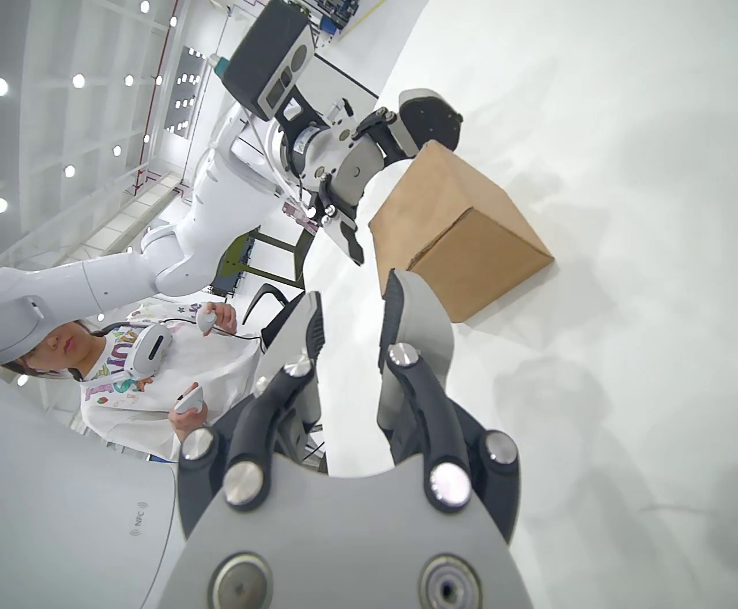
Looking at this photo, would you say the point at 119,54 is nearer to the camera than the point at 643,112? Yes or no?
no

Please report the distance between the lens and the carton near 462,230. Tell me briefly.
15.0 cm, roughly.

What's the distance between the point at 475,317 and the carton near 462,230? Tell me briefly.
Just about 9.5 cm.

